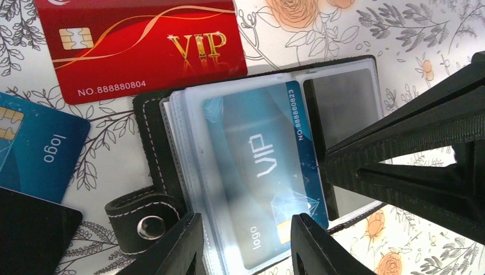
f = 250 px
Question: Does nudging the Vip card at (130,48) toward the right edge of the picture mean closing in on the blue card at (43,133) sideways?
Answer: no

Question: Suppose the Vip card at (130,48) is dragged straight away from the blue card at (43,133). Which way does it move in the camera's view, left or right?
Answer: right

